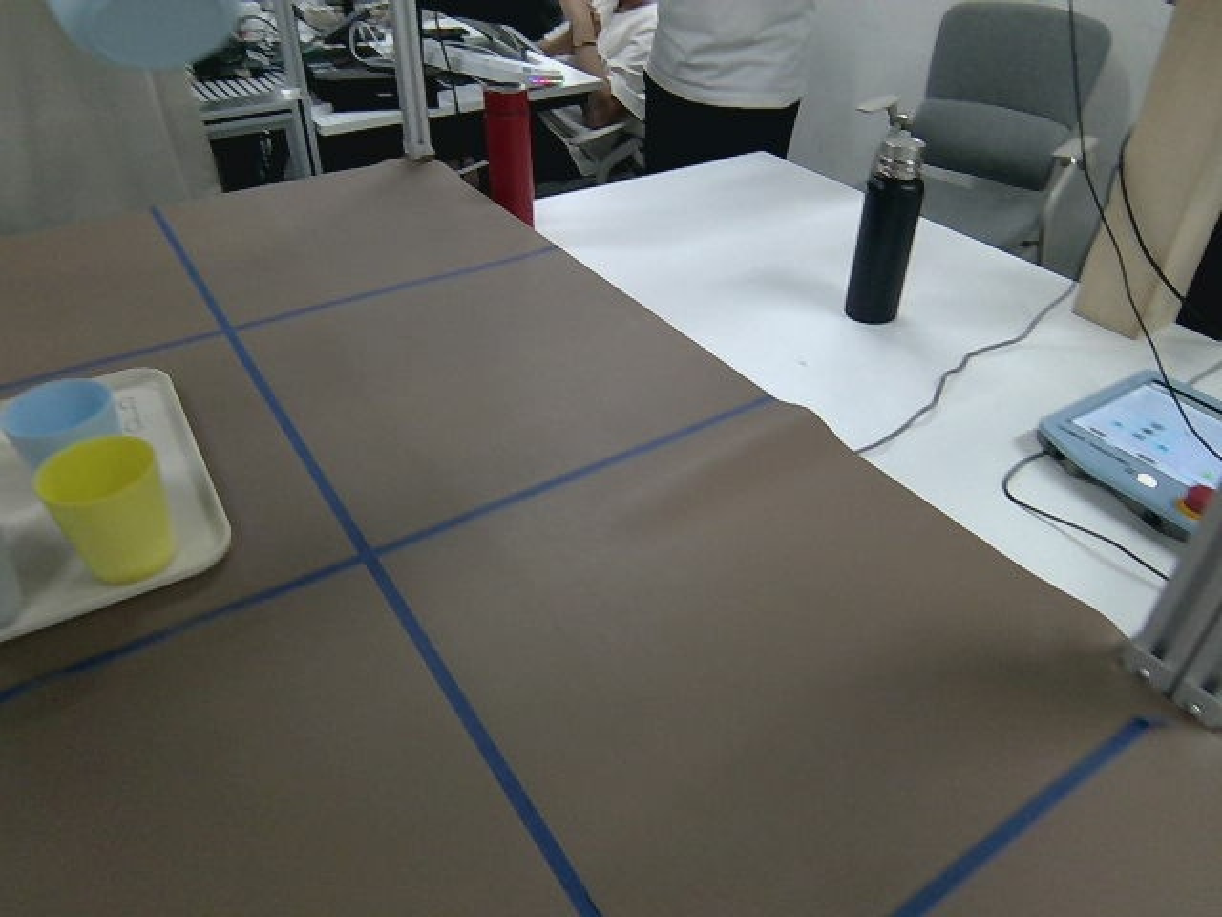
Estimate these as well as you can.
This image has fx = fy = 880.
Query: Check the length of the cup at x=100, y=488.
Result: 10.3 cm end to end.
